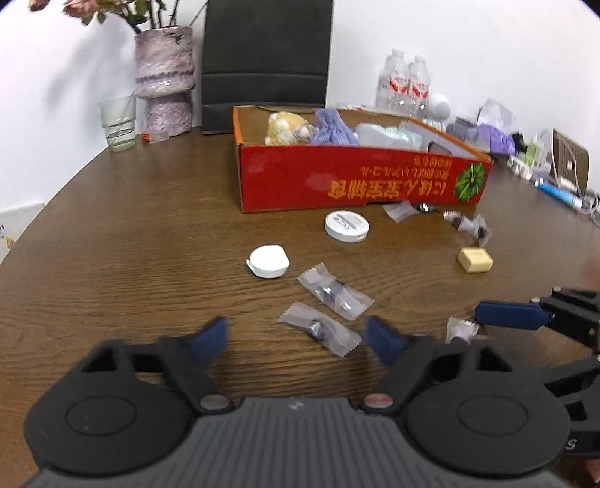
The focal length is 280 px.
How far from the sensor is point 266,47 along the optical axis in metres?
0.440

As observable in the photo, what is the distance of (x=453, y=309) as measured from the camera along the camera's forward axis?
19.1cm

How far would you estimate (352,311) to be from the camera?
0.594ft

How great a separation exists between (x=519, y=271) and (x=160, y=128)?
2.132 ft

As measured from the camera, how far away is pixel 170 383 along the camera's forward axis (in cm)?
7.0

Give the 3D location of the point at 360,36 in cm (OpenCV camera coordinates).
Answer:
(15.7, -53.6, 53.3)

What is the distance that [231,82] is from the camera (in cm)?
46.8

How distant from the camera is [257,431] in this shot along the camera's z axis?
0.163 ft

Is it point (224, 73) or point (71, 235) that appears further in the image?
point (224, 73)

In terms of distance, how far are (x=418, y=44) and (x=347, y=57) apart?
0.219 metres

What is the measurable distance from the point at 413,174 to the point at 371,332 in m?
0.220

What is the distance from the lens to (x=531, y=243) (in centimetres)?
28.1

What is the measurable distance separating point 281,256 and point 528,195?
0.567 metres

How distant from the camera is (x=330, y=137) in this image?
1.085ft

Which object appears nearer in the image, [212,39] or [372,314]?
[372,314]

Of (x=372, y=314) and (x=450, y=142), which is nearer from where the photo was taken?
(x=372, y=314)

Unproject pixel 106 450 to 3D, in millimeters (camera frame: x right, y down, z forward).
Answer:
(-38, 40, 35)

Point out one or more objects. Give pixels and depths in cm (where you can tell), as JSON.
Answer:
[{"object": "wrapped sweet", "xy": [321, 333], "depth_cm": 16.5}, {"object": "red cardboard box", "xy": [338, 180], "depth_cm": 27.4}, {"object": "glass", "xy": [118, 122]}, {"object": "purple vase", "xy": [165, 90], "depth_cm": 43.7}, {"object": "white round tin", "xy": [347, 225], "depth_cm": 25.3}, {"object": "yellow block", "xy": [475, 260], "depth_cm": 22.3}]
